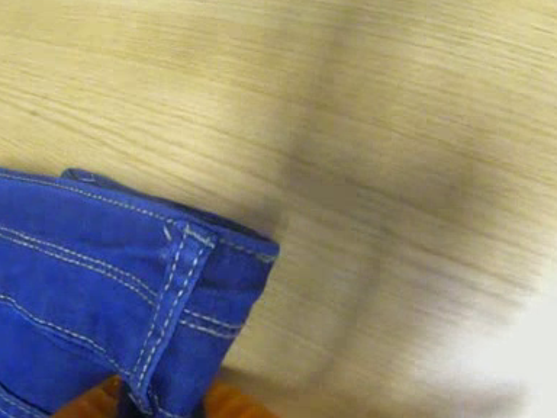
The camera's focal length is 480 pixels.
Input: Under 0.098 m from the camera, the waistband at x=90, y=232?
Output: No
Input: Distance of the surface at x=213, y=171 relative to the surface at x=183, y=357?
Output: 0.081 m
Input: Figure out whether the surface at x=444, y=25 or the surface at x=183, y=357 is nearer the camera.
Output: The surface at x=183, y=357
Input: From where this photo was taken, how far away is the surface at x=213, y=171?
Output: 0.178 m
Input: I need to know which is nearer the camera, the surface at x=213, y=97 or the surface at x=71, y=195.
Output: The surface at x=71, y=195
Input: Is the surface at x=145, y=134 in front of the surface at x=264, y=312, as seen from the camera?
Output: No
